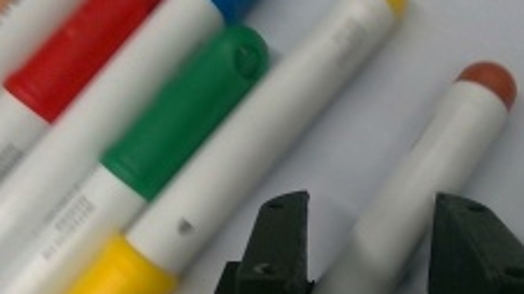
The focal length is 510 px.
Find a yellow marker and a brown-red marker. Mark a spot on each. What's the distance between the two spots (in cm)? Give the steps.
Yellow marker: at (259, 171), depth ≈ 11.6 cm
Brown-red marker: at (411, 206), depth ≈ 11.3 cm
Offset across the image ≈ 3.5 cm
Depth offset = 11.6 − 11.3 = 0.3 cm
Total distance = √(offset across the image² + depth offset²) = √(3.5² + 0.3²) = 3.5 cm
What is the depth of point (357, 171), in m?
0.12
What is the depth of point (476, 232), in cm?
7.9
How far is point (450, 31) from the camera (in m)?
0.13
